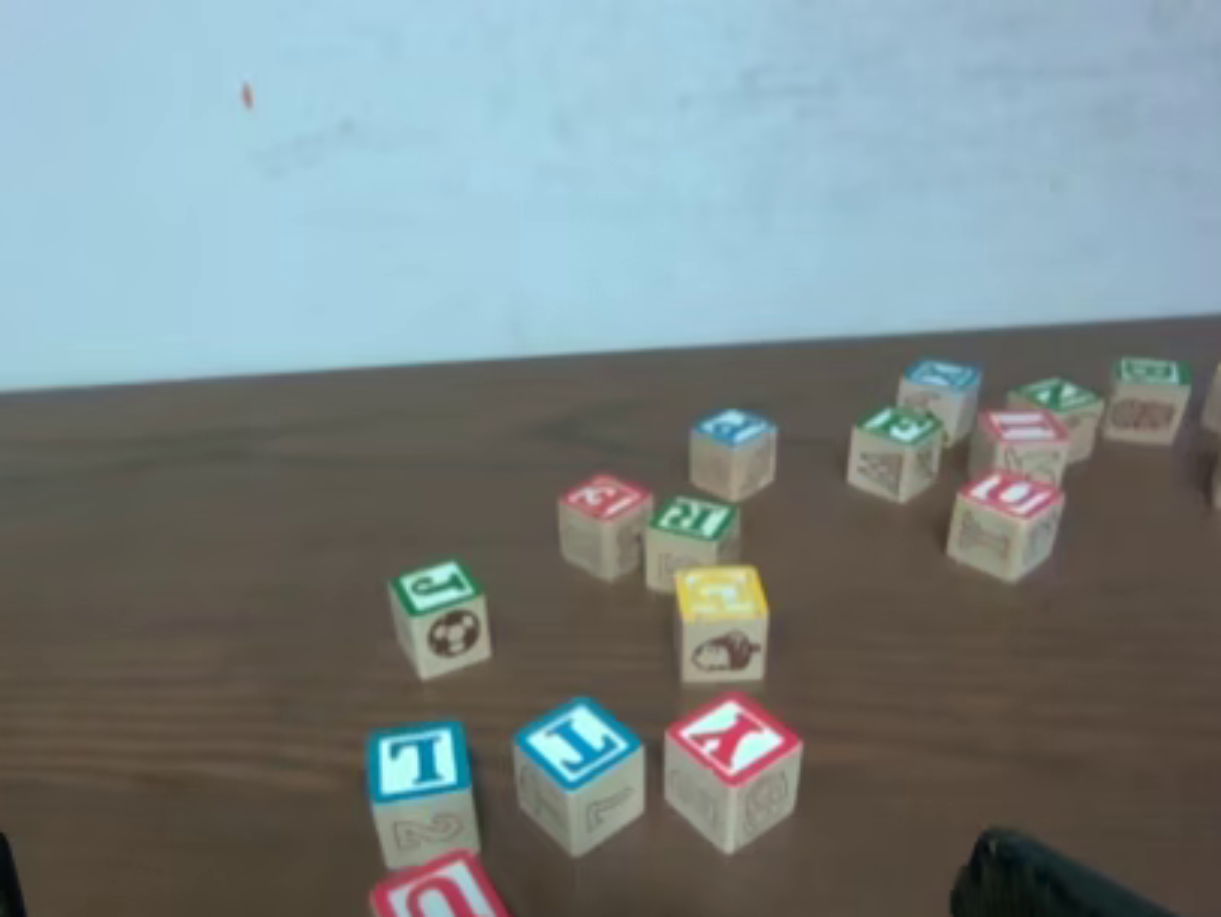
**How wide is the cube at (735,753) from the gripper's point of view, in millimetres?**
43 mm.

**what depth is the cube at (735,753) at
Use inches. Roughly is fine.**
11 in.

